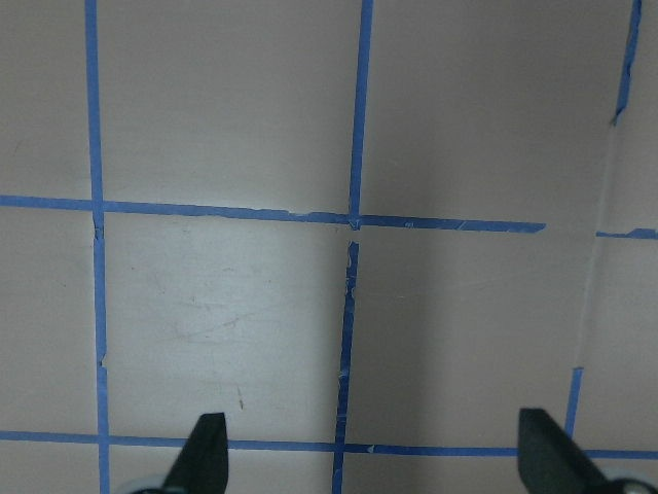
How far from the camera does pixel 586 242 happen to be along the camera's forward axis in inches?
18.47

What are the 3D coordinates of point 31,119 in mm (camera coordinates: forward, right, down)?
(431, -273, -117)

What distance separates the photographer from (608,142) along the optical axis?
0.453 metres

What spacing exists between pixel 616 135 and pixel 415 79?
0.200 m

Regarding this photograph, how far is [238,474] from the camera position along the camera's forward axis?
1.637ft

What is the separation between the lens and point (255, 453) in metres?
0.496

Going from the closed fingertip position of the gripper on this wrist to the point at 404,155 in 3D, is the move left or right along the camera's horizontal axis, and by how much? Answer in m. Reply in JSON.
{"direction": "right", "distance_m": 0.056}

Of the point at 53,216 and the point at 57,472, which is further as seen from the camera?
the point at 57,472

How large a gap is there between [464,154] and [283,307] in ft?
0.745

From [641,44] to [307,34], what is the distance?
30.8 centimetres

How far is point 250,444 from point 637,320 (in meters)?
0.417

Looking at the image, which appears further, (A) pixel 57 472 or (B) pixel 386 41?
(A) pixel 57 472

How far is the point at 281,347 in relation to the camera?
0.477 metres

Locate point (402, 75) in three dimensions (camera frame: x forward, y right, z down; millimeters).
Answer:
(436, 65, -158)

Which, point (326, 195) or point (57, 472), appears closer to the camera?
point (326, 195)

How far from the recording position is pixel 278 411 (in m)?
0.488

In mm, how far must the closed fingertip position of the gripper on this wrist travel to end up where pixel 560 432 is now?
60

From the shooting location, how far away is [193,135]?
1.440 feet

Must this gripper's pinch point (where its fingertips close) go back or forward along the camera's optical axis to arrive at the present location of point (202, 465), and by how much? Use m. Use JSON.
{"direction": "back", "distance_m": 0.041}

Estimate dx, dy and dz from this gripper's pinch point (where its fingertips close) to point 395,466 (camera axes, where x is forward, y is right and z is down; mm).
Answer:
(344, 55, 173)

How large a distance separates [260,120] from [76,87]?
0.167 m

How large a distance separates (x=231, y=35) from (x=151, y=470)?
1.436ft

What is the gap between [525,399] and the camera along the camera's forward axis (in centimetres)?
49.6

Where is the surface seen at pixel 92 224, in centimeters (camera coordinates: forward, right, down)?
(45.0, -22.6, -2.3)

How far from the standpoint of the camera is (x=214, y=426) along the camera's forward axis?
135 millimetres
